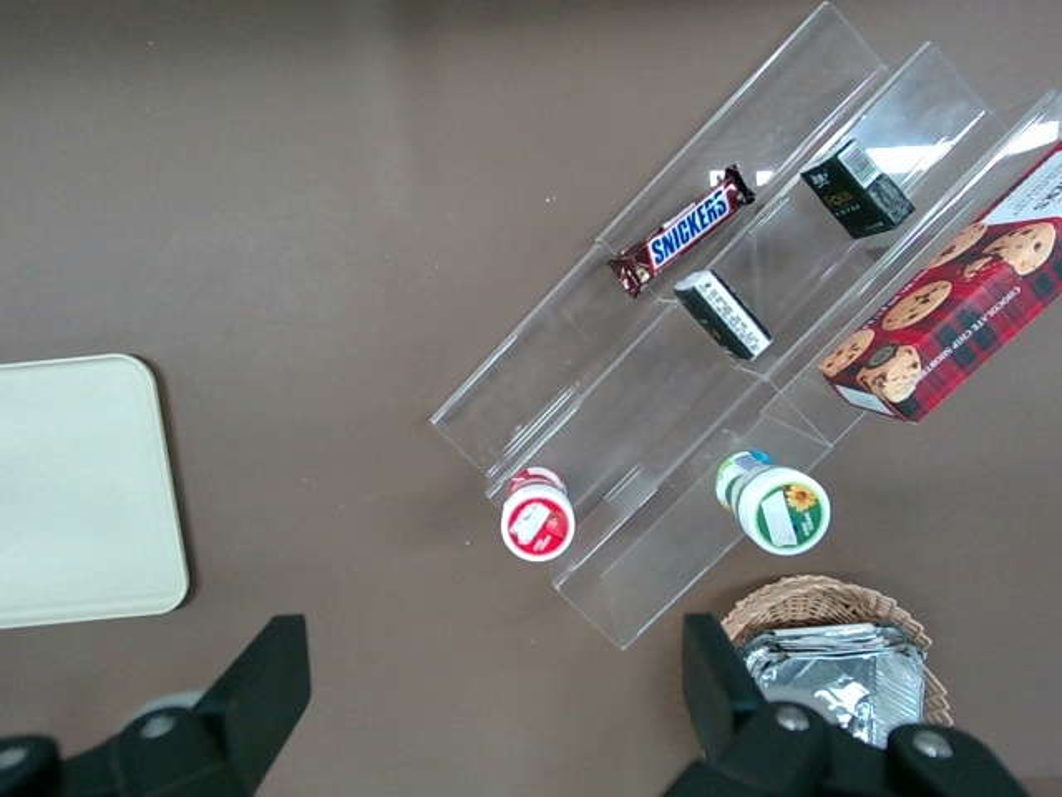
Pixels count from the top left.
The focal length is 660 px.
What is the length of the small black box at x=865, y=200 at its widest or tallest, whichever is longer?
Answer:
About 3 inches, I think.
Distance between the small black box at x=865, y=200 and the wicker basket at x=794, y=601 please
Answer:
It's about 15 inches.
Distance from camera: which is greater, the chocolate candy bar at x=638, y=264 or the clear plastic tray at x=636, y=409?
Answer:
It would be the clear plastic tray.
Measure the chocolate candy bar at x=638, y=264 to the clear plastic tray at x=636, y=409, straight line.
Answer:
Somewhere around 6 inches.
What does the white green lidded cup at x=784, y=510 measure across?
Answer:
It's about 2 inches across.
